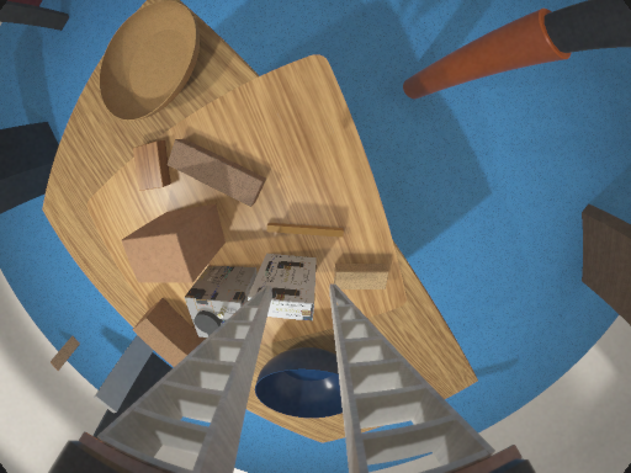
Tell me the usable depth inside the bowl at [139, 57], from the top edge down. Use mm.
34
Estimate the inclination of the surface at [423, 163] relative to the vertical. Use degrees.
90
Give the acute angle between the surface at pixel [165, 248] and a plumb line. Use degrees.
90
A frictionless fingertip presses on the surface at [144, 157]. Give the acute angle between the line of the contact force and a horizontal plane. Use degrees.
90
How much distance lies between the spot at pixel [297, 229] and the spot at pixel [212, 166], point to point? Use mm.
122
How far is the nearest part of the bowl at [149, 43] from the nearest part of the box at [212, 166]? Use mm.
40
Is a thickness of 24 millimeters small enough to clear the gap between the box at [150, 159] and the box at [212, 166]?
no
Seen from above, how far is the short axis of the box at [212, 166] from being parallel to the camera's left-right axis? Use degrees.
65
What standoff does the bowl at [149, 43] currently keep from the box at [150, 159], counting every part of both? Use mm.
32
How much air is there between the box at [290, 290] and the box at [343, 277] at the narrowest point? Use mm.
25
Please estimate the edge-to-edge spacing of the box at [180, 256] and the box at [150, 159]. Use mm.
36
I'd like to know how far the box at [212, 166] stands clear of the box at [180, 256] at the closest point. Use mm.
25
